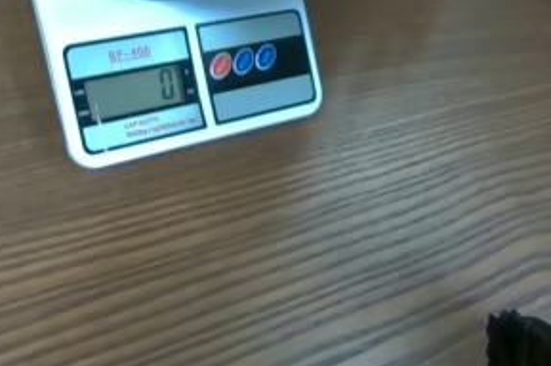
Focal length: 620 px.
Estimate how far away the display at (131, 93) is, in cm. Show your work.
Actual span ~ 4.9 cm
Edges: (89, 102), (181, 83)
Span in the image = sqrt((181 - 89)**2 + (102 - 83)**2) = 94 px
Distance from the camera = focal length * actual span / span in the image = 620 * 4.9 / 94 = 32.3 cm
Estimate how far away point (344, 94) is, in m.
0.389
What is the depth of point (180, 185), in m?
0.336
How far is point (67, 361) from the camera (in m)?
0.298
